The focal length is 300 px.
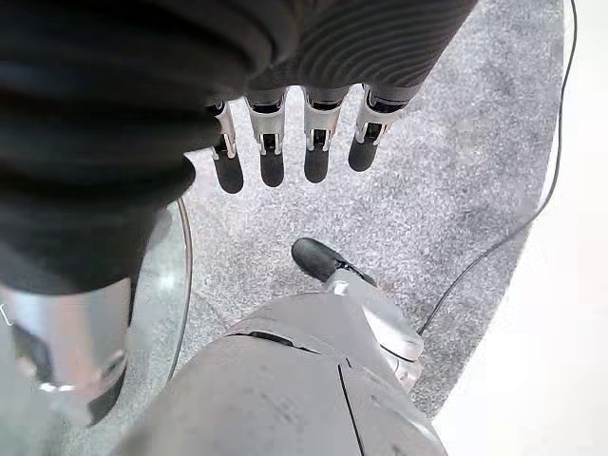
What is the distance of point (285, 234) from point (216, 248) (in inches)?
6.05

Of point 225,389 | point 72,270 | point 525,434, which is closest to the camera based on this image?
point 72,270

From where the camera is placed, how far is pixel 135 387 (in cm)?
63.2

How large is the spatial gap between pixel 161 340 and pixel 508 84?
3.196 ft

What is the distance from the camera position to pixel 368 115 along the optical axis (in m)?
0.139

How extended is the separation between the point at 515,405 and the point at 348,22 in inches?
29.69

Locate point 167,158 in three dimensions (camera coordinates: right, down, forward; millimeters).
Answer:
(-23, -16, 56)

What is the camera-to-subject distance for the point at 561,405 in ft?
1.886

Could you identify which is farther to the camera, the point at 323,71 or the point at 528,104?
the point at 528,104

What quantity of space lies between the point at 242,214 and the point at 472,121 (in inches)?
21.90

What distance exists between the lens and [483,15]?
2.417 ft

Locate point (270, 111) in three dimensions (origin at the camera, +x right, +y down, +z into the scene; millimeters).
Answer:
(-10, -61, 138)

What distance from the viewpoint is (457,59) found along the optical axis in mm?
711

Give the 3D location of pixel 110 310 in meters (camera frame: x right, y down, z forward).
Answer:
(-0.038, 0.014, 0.063)

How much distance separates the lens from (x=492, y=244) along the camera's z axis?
62.8cm

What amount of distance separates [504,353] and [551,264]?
20.9 cm

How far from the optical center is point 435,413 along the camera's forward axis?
585 mm

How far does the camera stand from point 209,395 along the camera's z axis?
8.2cm

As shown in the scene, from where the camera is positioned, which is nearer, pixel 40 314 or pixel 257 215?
pixel 40 314

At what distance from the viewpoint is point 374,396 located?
101 millimetres

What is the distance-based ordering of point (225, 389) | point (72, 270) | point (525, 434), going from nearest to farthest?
point (72, 270)
point (225, 389)
point (525, 434)

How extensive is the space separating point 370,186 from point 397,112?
21.28 inches
